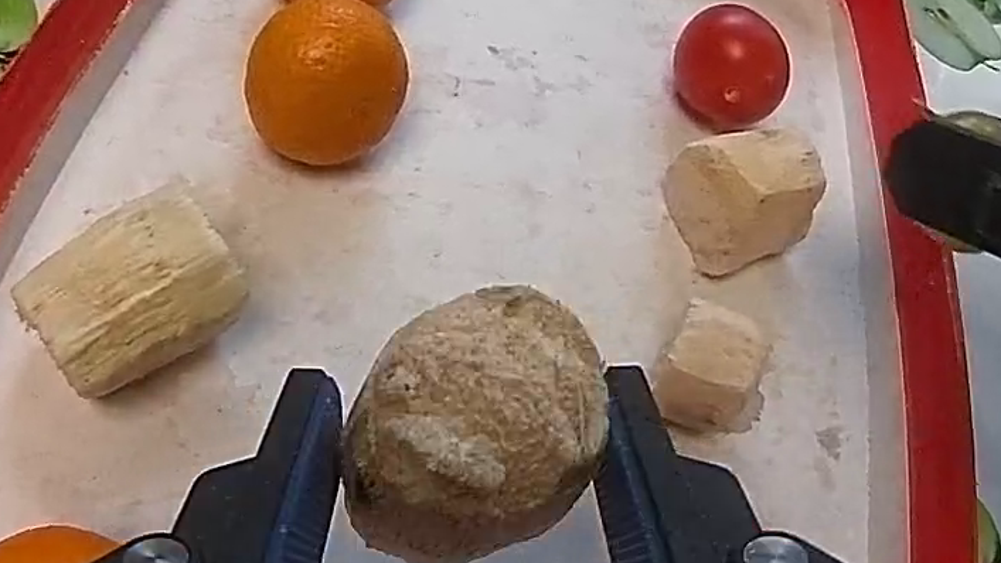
Judging sizes from this photo as if everything were the same distance away, would you underestimate or overestimate the size of the rough tan fruit @ (476,422) relative to the red tomato @ (731,61)?
overestimate

Sweeping a sheet leftward across the whole view, which ends up covered first: the red tomato @ (731,61) or the rough tan fruit @ (476,422)?
the red tomato

Sliding the red tomato @ (731,61) straight sideways out of the frame, which way is the shorter trip, left or right?
right

Reading the picture as a north-up map, is the rough tan fruit @ (476,422) further south than the red tomato @ (731,61)?
yes

